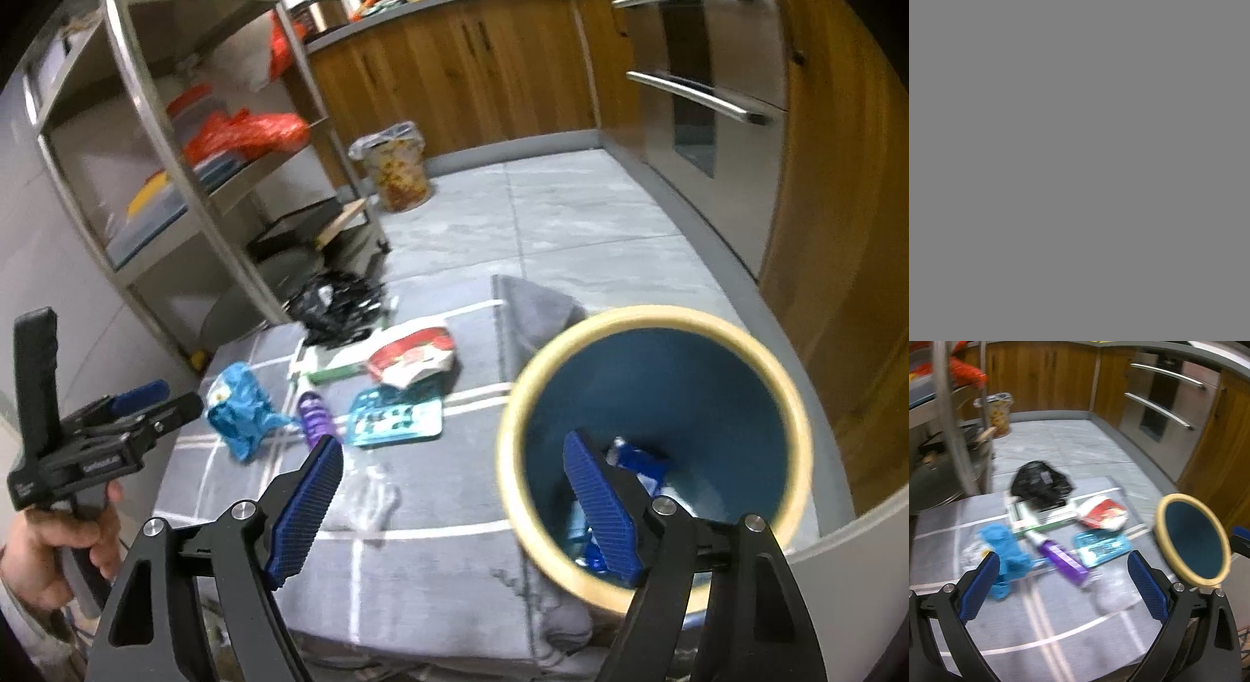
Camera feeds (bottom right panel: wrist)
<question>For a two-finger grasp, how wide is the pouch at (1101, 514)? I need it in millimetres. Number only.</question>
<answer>89</answer>
